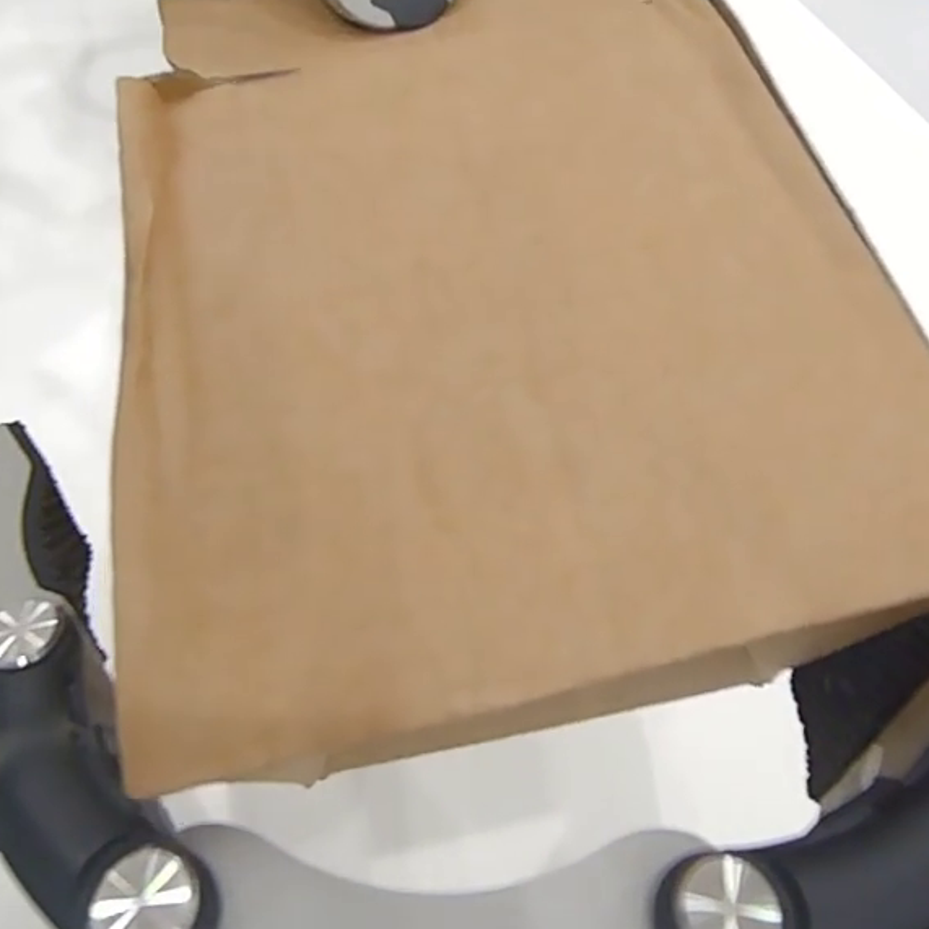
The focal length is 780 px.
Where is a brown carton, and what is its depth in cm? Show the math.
Position in the image: (529, 392)
Edges: (120, 403), (900, 299)
Apparent size = √((900 - 120)² + (403 - 299)²) = 787 px
True size ≈ 8.1 cm
Depth = focal length · true size / apparent size = 780 · 8.1 / 787 = 8.0 cm
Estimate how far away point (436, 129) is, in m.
0.101
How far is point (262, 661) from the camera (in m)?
0.066
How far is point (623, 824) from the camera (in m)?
0.192
